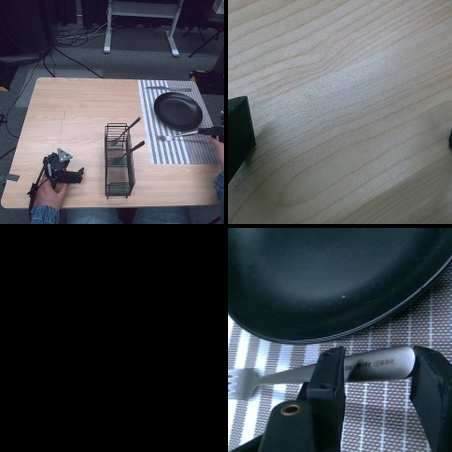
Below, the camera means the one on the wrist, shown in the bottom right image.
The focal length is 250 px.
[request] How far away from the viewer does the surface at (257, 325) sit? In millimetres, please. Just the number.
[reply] 177
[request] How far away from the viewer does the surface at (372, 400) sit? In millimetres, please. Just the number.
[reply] 149
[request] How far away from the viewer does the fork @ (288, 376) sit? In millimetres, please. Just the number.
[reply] 163
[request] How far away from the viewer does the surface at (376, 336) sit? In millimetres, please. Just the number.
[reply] 161
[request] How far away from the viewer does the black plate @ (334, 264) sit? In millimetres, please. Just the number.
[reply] 184
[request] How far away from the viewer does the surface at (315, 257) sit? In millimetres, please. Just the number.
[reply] 194
